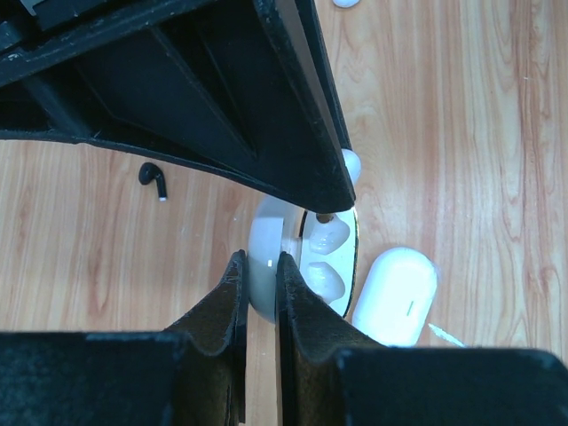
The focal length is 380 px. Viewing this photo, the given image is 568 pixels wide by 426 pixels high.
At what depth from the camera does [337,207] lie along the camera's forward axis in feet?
0.413

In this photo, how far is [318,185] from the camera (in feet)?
0.387

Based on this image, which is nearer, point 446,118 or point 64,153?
point 446,118

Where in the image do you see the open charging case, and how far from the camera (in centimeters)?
[327,266], 15.2 centimeters

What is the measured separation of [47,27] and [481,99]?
0.871 ft

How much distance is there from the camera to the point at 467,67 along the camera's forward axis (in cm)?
27.1

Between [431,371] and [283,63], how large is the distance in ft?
0.216

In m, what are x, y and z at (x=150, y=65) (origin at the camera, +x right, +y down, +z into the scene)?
(-0.031, -0.034, 0.088)

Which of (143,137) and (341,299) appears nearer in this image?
(143,137)

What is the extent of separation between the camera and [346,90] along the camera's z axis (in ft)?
0.927

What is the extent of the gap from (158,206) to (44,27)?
22.3cm

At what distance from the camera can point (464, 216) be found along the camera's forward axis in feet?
0.825

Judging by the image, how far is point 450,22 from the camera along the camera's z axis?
0.916 ft

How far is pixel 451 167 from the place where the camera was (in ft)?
0.850

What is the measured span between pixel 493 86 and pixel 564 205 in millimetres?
90

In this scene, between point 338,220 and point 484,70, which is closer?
point 338,220

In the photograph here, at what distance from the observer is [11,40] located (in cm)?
7.3

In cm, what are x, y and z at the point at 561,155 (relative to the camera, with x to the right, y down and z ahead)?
(17.6, -3.6, 24.9)
